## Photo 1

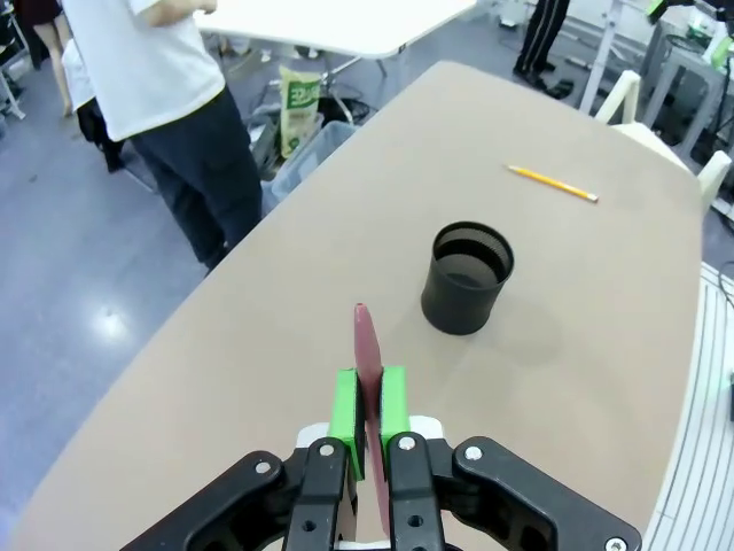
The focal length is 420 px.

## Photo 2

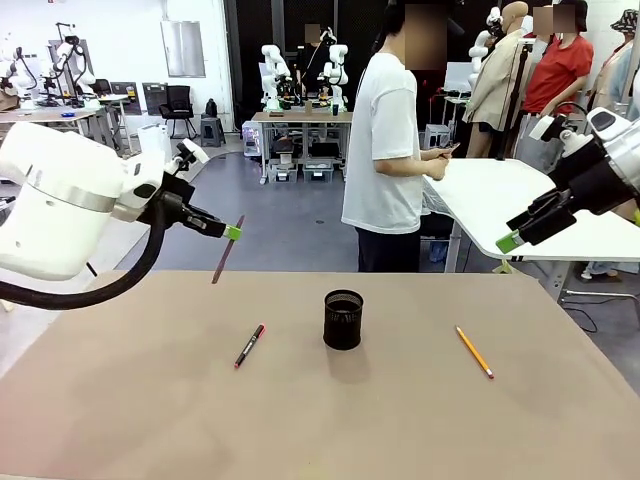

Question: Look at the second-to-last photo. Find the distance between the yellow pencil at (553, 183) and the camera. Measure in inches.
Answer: 23.1 in

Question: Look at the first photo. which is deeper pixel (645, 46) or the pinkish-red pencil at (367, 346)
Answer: pixel (645, 46)

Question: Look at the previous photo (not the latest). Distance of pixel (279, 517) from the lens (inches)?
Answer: 3.7 in

